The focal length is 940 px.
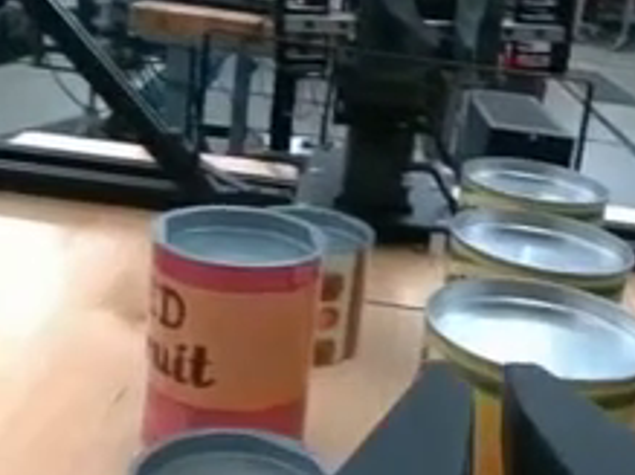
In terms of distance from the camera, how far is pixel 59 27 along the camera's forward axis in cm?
73.5

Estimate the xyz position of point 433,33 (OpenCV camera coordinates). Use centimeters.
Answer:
(6.5, -11.4, 52.5)

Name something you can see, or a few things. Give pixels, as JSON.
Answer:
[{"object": "can rows", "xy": [543, 354]}]

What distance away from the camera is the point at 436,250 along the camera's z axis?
0.731 metres

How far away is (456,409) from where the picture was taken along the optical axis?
89 mm

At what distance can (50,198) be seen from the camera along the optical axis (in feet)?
2.522

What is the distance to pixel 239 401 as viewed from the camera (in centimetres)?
33.7

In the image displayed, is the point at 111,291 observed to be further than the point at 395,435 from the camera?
Yes

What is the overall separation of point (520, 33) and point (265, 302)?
0.332 m

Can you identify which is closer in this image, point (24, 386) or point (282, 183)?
point (24, 386)

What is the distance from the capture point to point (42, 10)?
2.404 feet

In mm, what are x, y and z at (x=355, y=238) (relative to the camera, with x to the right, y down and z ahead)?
(19, 1, 444)

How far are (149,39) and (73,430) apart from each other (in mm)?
1709

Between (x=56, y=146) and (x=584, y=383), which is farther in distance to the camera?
(x=56, y=146)

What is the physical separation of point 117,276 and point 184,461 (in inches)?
13.37

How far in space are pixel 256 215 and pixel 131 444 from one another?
0.142 m

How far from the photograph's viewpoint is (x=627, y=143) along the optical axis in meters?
4.626

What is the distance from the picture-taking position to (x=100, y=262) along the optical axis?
65.3cm
